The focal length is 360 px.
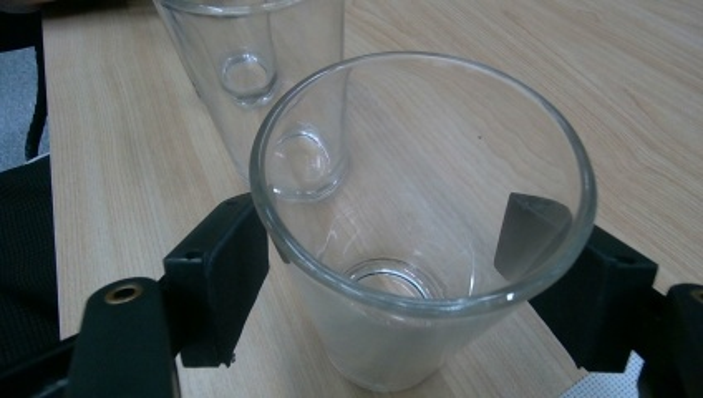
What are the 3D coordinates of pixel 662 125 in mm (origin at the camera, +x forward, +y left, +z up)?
(224, -196, 47)

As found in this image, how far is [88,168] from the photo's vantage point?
0.685 ft

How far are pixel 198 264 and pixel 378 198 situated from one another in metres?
0.080

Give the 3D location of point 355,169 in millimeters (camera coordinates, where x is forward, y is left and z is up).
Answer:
(122, -2, 10)

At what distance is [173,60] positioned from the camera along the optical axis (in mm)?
268

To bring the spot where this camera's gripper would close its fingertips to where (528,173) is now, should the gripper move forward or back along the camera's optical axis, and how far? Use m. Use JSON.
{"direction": "back", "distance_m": 0.026}

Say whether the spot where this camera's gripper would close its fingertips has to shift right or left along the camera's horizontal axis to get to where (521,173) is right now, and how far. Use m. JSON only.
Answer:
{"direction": "right", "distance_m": 0.033}

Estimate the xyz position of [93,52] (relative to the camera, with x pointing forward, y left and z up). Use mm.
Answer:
(274, 197, 113)

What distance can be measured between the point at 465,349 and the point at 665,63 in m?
0.267

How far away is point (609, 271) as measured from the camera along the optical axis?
68mm

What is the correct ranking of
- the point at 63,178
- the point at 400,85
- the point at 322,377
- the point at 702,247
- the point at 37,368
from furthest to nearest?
the point at 63,178 > the point at 702,247 > the point at 322,377 > the point at 400,85 > the point at 37,368

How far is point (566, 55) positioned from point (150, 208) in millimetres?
301

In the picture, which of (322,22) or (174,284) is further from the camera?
(322,22)

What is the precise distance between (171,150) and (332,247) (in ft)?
0.427

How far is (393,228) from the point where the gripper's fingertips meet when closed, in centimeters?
3.6

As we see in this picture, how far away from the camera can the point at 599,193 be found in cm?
19.5

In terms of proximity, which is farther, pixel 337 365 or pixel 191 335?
pixel 337 365

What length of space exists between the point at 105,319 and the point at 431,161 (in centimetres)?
9.1

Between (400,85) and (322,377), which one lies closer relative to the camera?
(400,85)

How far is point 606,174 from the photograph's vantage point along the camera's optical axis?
0.202 metres

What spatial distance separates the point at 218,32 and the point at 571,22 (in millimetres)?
303

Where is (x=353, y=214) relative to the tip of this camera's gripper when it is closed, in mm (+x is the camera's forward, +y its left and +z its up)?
(29, 7, 2)

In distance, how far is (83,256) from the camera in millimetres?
177

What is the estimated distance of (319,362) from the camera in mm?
148

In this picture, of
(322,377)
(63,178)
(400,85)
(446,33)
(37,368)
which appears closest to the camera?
(37,368)

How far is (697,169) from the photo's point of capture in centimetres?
20.3

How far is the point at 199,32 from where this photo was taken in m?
0.109
